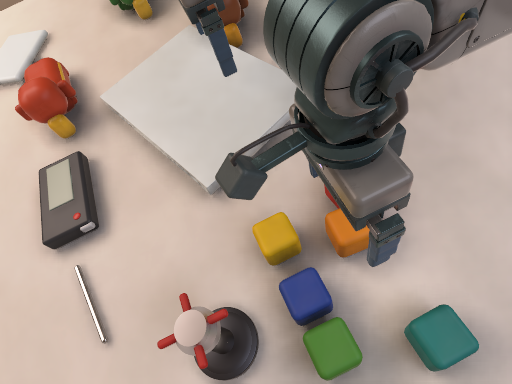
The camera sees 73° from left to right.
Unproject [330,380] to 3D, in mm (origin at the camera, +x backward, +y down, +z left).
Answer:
(-368, 202, -80)

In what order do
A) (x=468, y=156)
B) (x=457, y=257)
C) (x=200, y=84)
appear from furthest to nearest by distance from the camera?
(x=200, y=84) > (x=468, y=156) > (x=457, y=257)

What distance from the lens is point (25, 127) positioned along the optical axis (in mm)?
715

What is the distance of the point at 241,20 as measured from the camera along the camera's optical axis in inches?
28.68

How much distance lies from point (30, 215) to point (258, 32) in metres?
0.544

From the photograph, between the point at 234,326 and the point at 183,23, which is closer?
the point at 234,326

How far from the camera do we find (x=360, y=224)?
0.263 meters

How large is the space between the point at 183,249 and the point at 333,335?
0.782 ft

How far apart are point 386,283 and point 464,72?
0.359 m

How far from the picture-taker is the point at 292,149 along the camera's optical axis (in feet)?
0.767

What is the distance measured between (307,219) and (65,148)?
486 millimetres

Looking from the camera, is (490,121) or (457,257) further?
(490,121)

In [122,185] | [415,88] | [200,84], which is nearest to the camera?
[415,88]

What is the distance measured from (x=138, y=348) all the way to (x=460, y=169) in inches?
18.72

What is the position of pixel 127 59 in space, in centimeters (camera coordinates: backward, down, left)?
(-75.3, -29.1, 28.2)

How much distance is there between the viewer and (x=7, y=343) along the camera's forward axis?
477 millimetres

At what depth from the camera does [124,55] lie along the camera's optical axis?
763 millimetres

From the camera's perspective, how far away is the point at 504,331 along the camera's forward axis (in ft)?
1.163

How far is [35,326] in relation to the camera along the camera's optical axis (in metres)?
0.480

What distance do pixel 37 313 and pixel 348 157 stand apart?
497 mm

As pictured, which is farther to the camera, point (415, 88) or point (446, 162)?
point (415, 88)

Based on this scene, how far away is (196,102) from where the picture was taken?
592 mm

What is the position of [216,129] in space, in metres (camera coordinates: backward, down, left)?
(-0.550, -0.100, 0.063)
